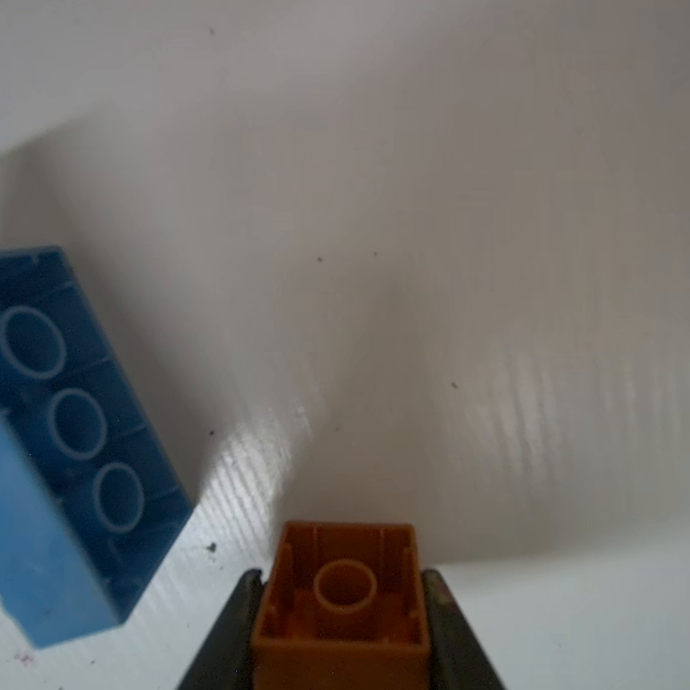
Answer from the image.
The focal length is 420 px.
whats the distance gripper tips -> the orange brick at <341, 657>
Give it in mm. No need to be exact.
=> About 24 millimetres.
